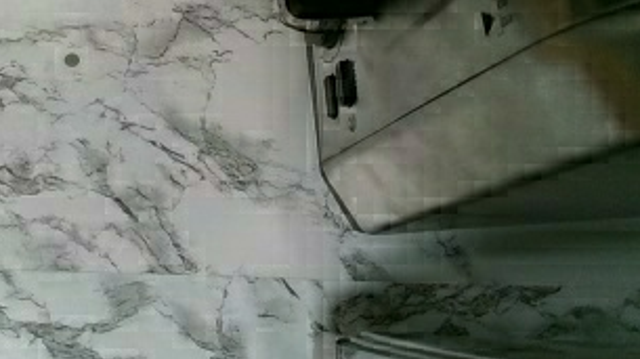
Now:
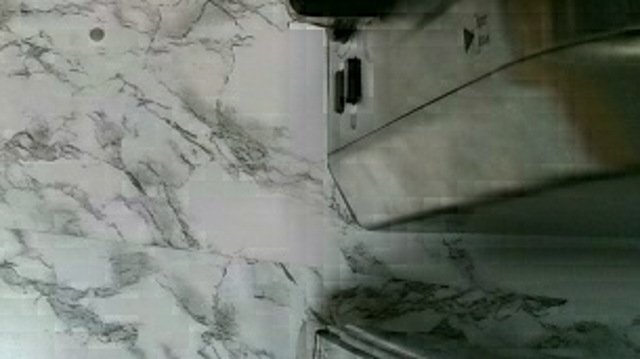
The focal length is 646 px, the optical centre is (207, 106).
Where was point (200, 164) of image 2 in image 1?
[190, 184]
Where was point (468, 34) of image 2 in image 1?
[487, 17]
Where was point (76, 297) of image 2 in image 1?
[73, 335]
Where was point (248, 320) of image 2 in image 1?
[254, 341]
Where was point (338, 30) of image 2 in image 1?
[326, 35]
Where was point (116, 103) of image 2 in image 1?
[98, 129]
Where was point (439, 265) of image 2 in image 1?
[437, 265]
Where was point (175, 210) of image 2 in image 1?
[169, 234]
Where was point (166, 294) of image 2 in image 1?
[167, 323]
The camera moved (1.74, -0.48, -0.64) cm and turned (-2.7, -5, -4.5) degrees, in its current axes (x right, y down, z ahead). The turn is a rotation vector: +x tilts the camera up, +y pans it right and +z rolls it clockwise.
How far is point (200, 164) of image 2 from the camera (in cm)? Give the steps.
In image 1: (190, 184)
Lens distortion: small
Without the rotation = (190, 184) rotated by (2.7, 5, 4.5) degrees = (241, 154)
Disparity in x = 241 - 200 = 41 px
Pixels from centre = 241 - 207 = 34 px
Depth = (focal length × move right - pixels from centre × move ahead) / disparity = (646 × 1.74 - 34 × (-0.64)) / 41 = (1124.04 - (-21.76)) / 41 = 1145.8 / 41 = 27.9 cm
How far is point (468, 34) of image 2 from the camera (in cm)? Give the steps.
In image 1: (487, 17)
Lens distortion: small
Without the rotation = (487, 17) rotated by (2.7, 5, 4.5) degrees = (567, 7)
Disparity in x = 567 - 468 = 99 px
Pixels from centre = 567 - 207 = 360 px
Depth = (focal length × move right - pixels from centre × move ahead) / disparity = (646 × 1.74 - 360 × (-0.64)) / 99 = (1124.04 - (-230.4)) / 99 = 1354.44 / 99 = 13.7 cm
